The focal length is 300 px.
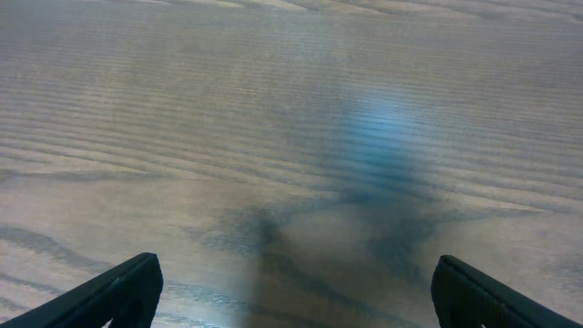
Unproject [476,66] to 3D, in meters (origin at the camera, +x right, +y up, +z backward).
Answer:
(0.151, 0.081, -0.242)

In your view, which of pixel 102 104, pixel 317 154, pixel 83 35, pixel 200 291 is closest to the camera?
pixel 200 291

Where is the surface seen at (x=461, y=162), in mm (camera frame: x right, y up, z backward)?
(117, 1, -206)

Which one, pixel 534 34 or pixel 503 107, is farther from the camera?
pixel 534 34

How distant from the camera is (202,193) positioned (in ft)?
0.673

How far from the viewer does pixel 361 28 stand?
26.6 centimetres

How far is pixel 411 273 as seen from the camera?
0.177m

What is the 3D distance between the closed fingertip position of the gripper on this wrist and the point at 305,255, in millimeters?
92

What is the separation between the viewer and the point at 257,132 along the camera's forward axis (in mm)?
224

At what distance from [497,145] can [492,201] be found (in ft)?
0.147

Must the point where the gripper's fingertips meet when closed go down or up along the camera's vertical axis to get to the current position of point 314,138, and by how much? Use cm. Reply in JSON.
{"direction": "up", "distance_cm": 5.3}

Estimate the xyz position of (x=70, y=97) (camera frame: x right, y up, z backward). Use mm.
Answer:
(-189, 56, -247)

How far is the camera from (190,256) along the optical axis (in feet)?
0.615

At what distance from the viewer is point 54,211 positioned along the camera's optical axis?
20.4 cm

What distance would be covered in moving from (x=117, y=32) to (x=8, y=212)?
179 millimetres

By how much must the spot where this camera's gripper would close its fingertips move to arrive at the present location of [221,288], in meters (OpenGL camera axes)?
(-0.043, -0.041, -0.083)

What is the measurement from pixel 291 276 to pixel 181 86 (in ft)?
0.577

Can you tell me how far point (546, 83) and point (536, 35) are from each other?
0.178 feet

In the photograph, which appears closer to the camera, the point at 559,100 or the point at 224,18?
the point at 559,100

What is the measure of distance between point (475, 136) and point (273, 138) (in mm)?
147

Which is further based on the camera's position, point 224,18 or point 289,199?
point 224,18

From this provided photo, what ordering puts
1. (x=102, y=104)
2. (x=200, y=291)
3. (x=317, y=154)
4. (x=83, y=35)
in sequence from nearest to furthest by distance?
(x=200, y=291) < (x=317, y=154) < (x=102, y=104) < (x=83, y=35)

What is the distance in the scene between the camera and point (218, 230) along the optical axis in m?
0.194

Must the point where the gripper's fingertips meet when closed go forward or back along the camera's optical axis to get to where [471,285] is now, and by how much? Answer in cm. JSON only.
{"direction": "back", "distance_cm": 2.1}

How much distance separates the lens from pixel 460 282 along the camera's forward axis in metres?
0.079

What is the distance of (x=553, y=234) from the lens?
0.183 meters

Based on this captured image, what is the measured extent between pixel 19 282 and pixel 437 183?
10.95 inches
